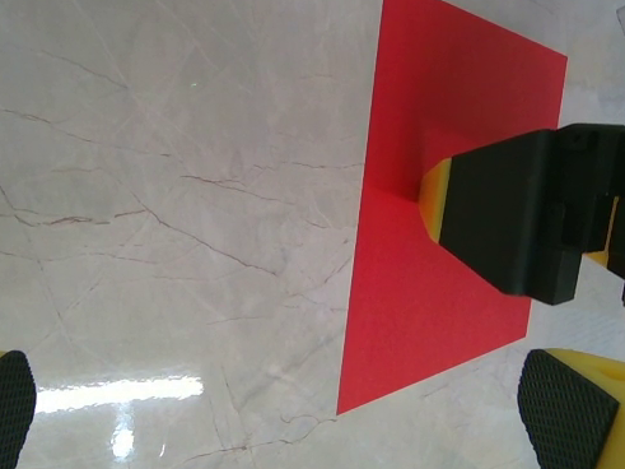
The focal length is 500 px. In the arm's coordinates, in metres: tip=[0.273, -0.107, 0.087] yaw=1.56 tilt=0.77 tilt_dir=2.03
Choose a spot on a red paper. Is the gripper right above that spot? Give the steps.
Red paper: at (462, 83)
Where the gripper would land: (113, 282)
Gap right in the image ≈ 0.182 m
Gap up in the image ≈ 0.064 m
Image right, in the arm's axes = (cos(yaw), sin(yaw)) = (cos(1.56), sin(1.56)) = (0.011, 1.000)
Image up, in the arm's axes = (-sin(yaw), cos(yaw)) = (-1.000, 0.011)
Move = gap right * image right + gap up * image up = 0.182 * (0.011, 1.000) + 0.064 * (-1.000, 0.011) = (-0.062, 0.183) m
Goal = tip + move = (0.273, -0.107) + (-0.062, 0.183) = (0.211, 0.076) m
Distance to move = sqrt((-0.062)^2 + 0.183^2) = 0.193 m
Lined up (within 0.02 m)? 0.193 >= 0.02, so no
